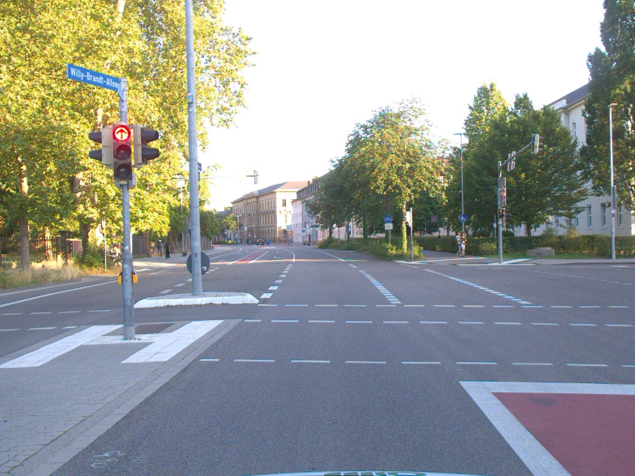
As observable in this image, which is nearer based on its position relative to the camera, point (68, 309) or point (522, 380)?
point (522, 380)

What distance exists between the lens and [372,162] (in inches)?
1793

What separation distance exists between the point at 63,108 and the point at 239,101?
15.8 metres

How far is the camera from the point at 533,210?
4444 cm

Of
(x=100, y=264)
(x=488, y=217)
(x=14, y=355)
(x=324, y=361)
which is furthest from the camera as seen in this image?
(x=488, y=217)

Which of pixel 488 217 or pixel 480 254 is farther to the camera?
pixel 488 217

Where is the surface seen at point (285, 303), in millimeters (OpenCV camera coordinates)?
(-778, 1507, 15603)

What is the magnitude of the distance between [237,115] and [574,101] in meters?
35.7

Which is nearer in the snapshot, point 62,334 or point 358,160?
point 62,334

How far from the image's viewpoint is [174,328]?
11179 mm

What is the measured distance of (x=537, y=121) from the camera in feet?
154

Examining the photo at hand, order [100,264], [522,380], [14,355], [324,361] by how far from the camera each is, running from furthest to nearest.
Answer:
[100,264] → [14,355] → [324,361] → [522,380]

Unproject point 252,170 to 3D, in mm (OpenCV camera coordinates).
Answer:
(-4203, -4172, 41704)

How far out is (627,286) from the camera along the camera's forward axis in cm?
2015

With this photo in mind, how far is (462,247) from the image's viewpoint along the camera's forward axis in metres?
44.3

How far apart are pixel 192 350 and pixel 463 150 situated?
160 feet

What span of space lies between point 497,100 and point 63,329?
158 ft

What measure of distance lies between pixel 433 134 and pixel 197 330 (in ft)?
113

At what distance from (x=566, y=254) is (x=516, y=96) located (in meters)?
13.5

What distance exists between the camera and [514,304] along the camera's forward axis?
15.1 m

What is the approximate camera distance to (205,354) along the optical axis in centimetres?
851

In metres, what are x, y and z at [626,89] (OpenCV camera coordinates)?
(18.96, -8.71, 38.57)

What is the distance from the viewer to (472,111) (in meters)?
54.6
